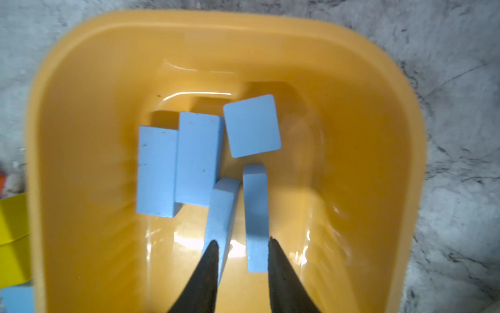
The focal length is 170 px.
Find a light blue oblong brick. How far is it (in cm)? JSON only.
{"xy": [200, 127], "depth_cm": 11.7}
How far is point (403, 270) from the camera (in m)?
0.071
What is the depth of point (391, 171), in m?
0.075
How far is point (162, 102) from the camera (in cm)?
13.3
